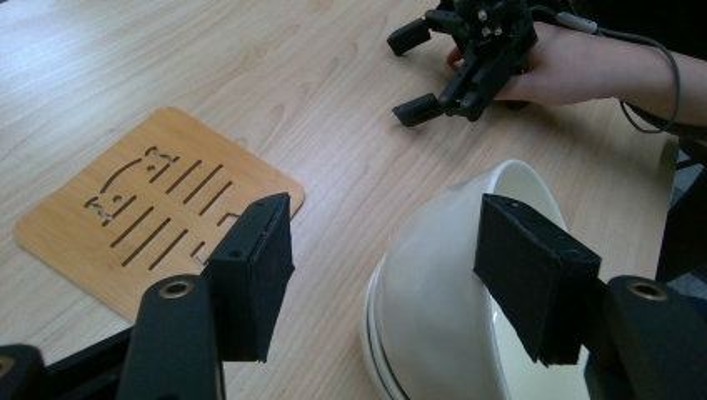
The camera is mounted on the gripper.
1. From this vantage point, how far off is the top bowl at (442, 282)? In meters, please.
Somewhere near 0.117 m.
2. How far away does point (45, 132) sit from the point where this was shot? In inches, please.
Approximately 10.5 in.
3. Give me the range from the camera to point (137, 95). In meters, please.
Estimated at 0.296 m.
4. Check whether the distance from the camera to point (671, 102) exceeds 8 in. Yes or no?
yes
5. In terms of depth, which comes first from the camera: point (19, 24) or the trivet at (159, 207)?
Pretty sure it's the trivet at (159, 207).
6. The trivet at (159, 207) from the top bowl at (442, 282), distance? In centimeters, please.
Straight line: 21.4 cm.
